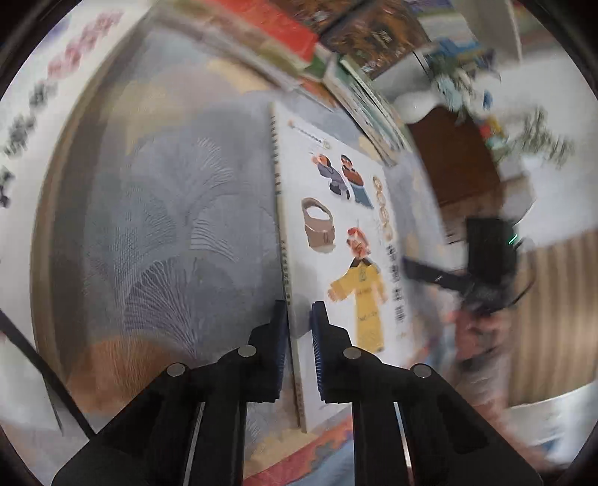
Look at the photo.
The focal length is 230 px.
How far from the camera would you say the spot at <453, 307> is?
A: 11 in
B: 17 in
B
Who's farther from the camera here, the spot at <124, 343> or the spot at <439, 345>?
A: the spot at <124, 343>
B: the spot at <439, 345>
B
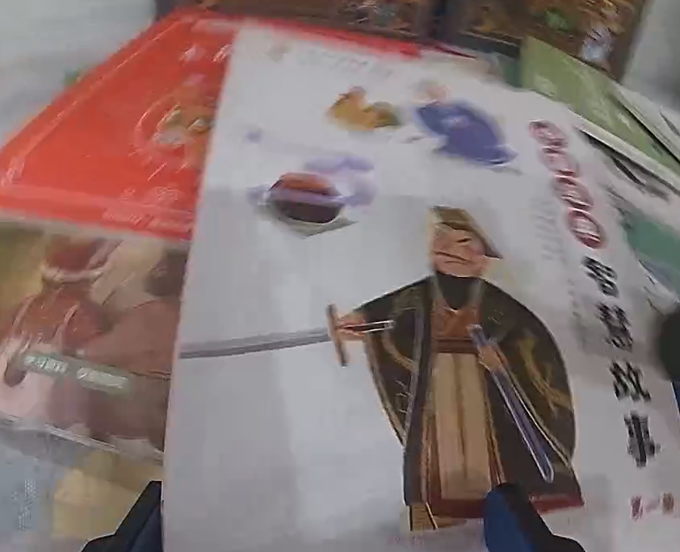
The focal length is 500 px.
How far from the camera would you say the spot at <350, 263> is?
6 in
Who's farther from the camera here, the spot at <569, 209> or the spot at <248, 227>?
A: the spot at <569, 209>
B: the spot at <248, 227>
A
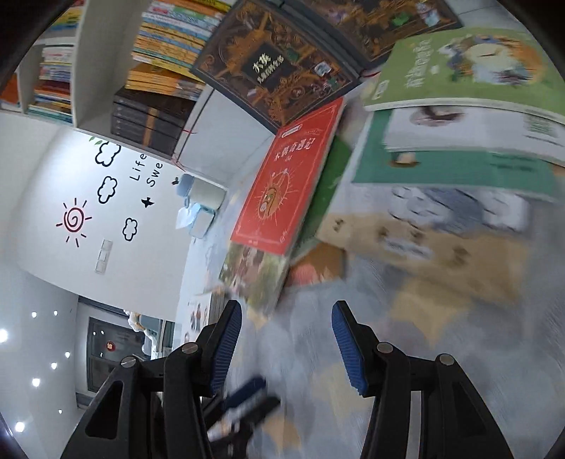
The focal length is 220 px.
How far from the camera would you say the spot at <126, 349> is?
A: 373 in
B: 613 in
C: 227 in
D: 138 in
D
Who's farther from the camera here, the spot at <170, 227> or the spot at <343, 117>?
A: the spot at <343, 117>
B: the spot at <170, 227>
B
